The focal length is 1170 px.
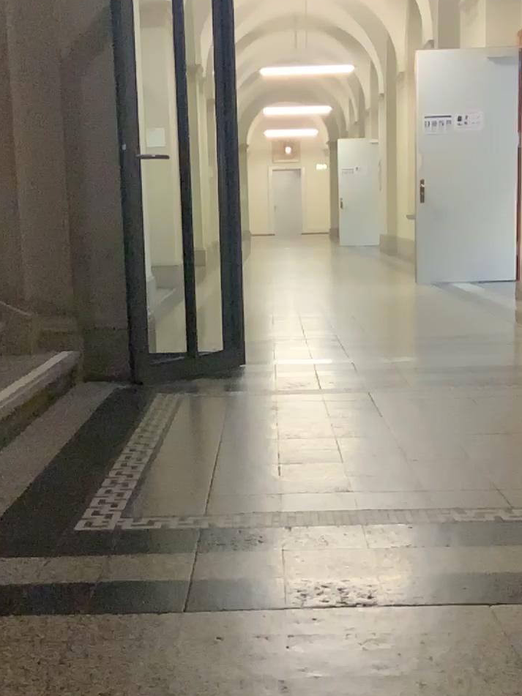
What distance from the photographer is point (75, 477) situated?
3.48 m

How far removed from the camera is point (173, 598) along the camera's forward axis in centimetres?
237

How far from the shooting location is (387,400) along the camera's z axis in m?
4.62

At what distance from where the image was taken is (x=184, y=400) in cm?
483

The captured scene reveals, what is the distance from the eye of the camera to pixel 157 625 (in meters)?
2.22

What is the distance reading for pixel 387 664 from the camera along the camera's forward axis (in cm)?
199

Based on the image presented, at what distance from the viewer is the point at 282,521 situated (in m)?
2.94
